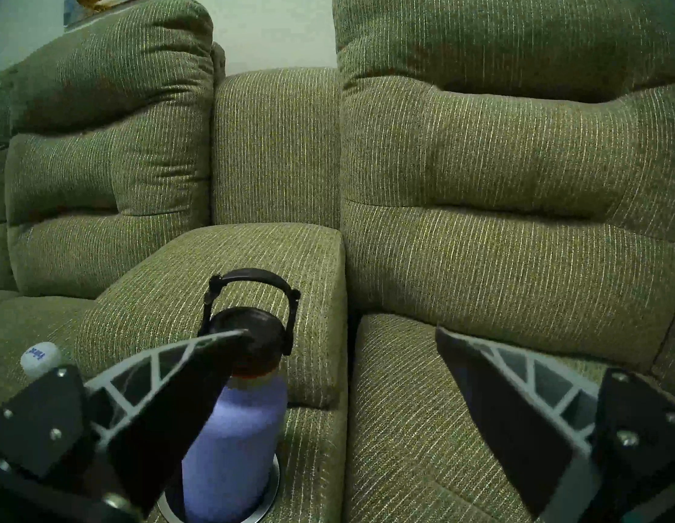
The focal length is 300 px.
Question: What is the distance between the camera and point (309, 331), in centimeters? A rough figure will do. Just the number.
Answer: 30

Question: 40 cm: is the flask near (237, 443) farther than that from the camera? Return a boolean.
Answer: False

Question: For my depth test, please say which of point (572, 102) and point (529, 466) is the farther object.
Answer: point (572, 102)

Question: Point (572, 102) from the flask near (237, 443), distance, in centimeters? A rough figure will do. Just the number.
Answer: 61

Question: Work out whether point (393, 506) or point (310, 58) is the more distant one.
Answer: point (310, 58)

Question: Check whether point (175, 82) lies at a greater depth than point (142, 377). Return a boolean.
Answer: True

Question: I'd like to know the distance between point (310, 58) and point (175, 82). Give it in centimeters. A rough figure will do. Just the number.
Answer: 44

